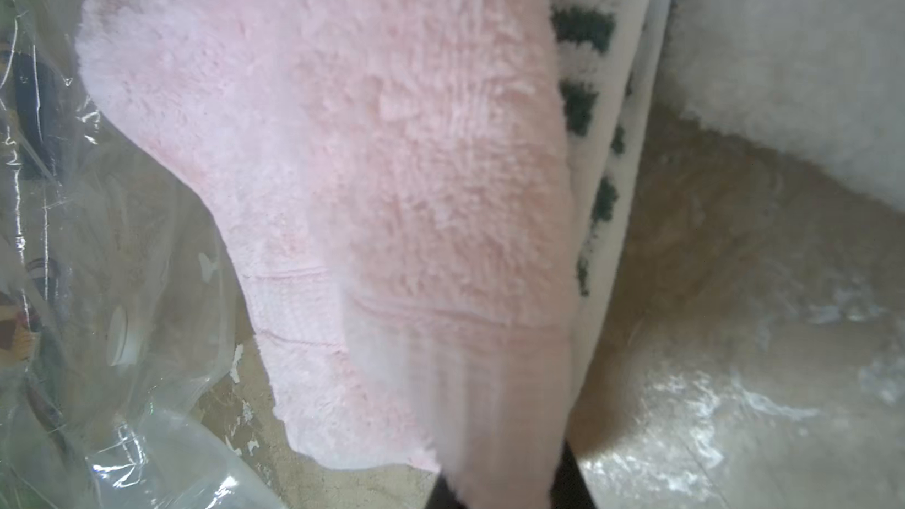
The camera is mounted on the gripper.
I need the distance between the fingertips and the fluffy pink towel at pixel (319, 54). [centimetres] Answer in JSON.

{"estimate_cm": 8.9}

